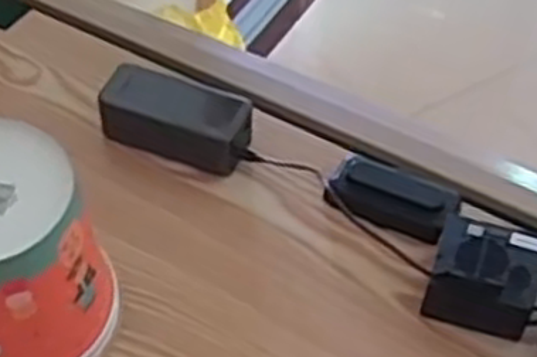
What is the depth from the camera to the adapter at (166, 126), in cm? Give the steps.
Opposite edges: (98, 96), (250, 143)
Physical size across the line of sight ≈ 14.1 cm
Size in pixels = √((250 - 98)² + (143 - 96)²) = 159 px
Focal length ≈ 960 px
Depth = focal length × physical size / size in pixels = 960 × 14.1 / 159 = 85.1 cm
